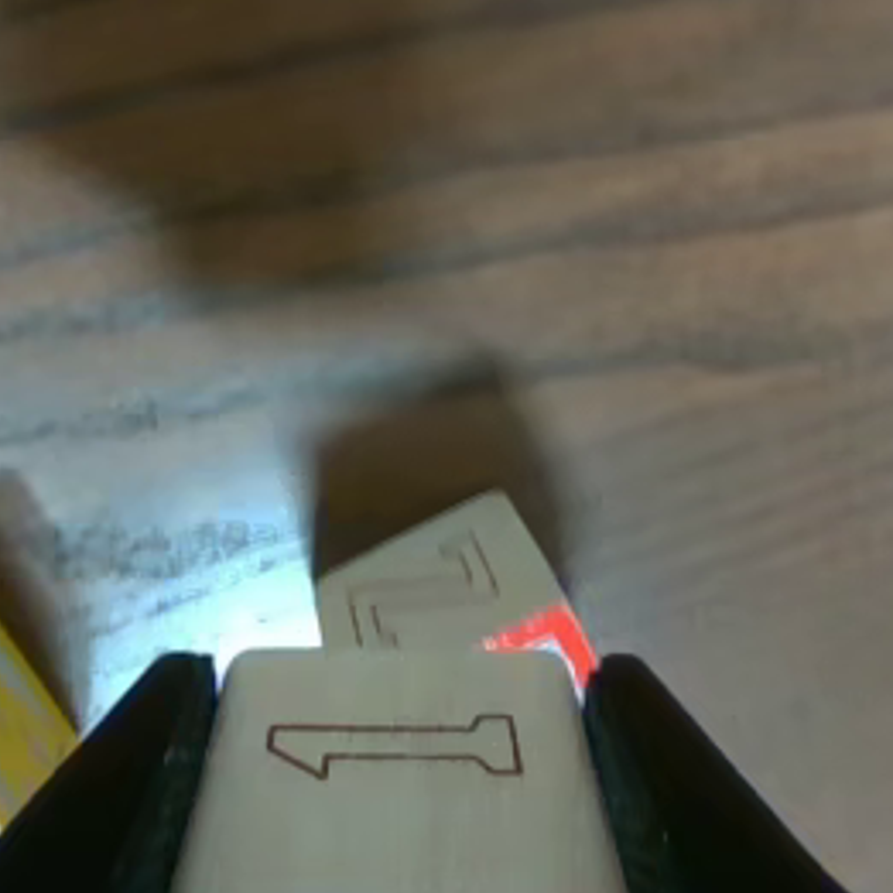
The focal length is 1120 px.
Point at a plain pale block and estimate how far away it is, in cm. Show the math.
Position in the image: (402, 802)
Edge pixels: (202, 792), (595, 789)
Span in the image = sqrt((595 - 202)**2 + (792 - 789)**2) = 393 px
Actual span ~ 2.7 cm
Distance = focal length * actual span / span in the image = 1120 * 2.7 / 393 = 7.7 cm
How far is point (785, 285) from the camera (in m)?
0.154
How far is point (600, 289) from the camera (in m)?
0.149
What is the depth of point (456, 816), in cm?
7.3
